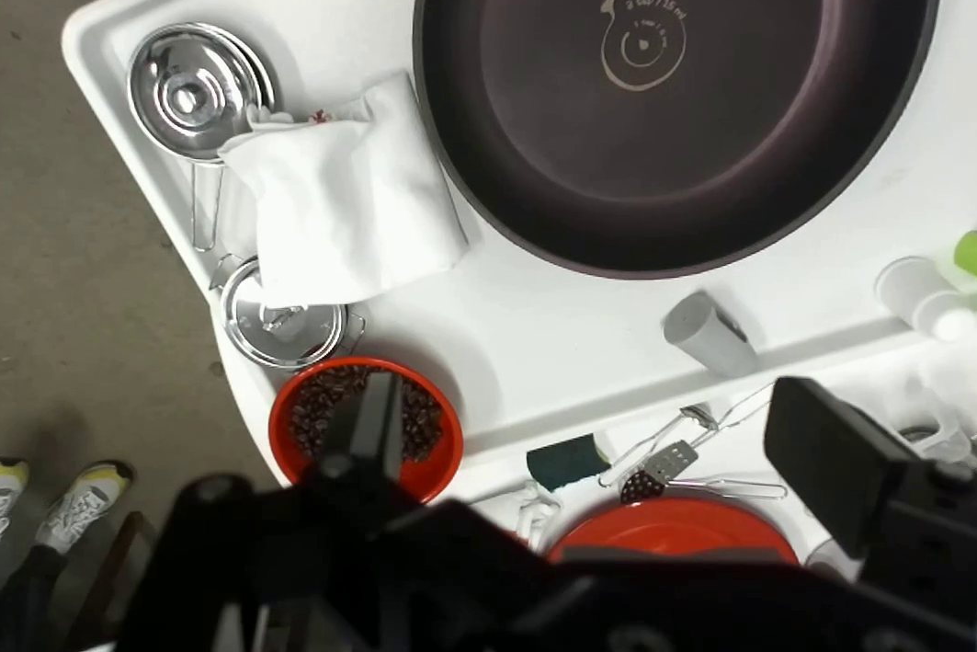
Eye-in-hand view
What does the grey cup near x=710, y=334 measure across? (Unit: millimetres) roughly 44 mm
length the grey cup near x=710, y=334 please
(Unit: millimetres) roughly 76 mm
How far is the towel near x=352, y=201 from the pan near x=646, y=128? (Unit: millimetres) roughly 219 mm
